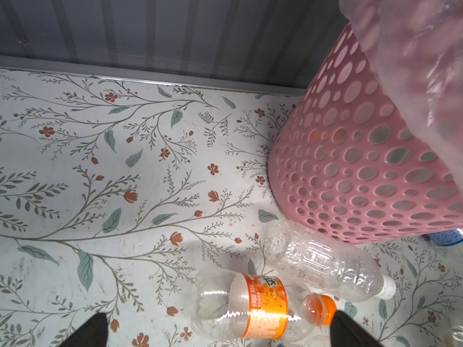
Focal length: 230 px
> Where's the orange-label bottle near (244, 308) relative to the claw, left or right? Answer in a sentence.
The side of the gripper that the orange-label bottle near (244, 308) is on is the right.
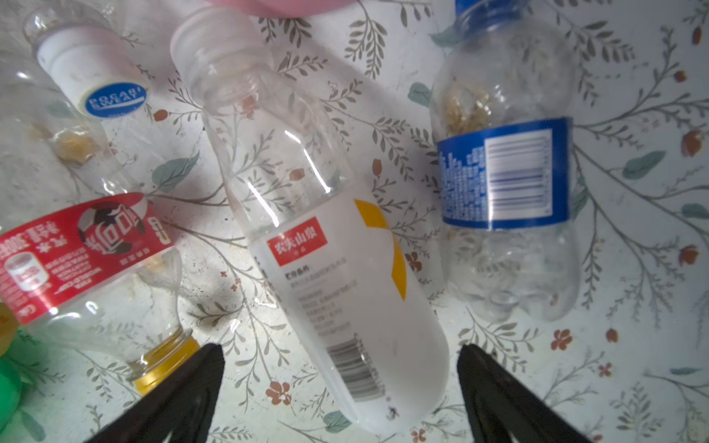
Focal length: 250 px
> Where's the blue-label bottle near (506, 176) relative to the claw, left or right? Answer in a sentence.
The side of the gripper that the blue-label bottle near (506, 176) is on is the right.
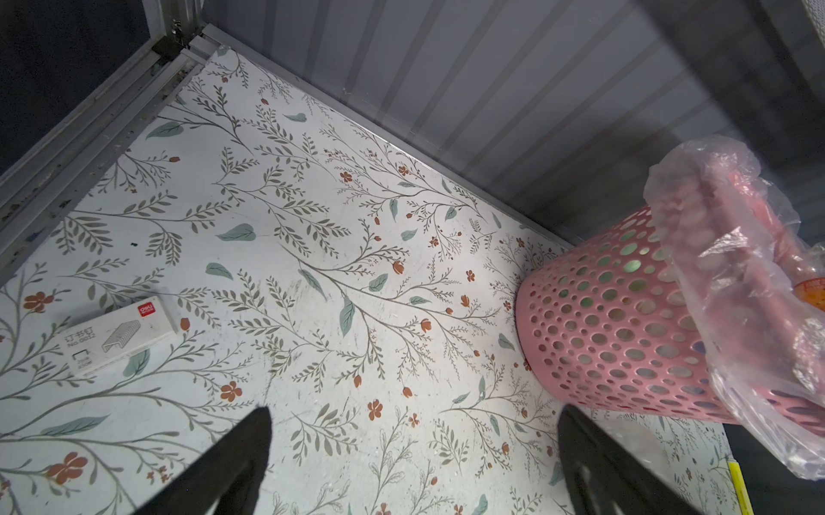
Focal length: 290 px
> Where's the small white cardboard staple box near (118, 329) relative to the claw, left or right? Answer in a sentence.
The side of the gripper that the small white cardboard staple box near (118, 329) is on is the left.
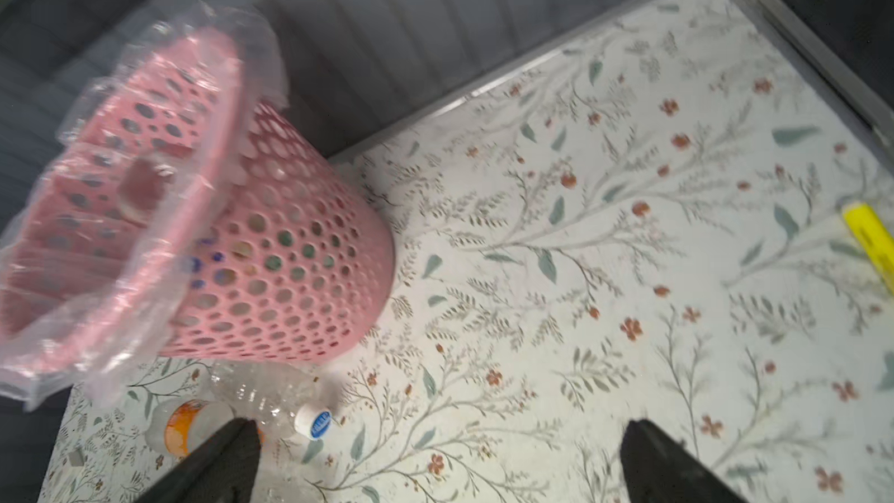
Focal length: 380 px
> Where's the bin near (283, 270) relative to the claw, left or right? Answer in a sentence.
The side of the gripper that the bin near (283, 270) is on is the left.
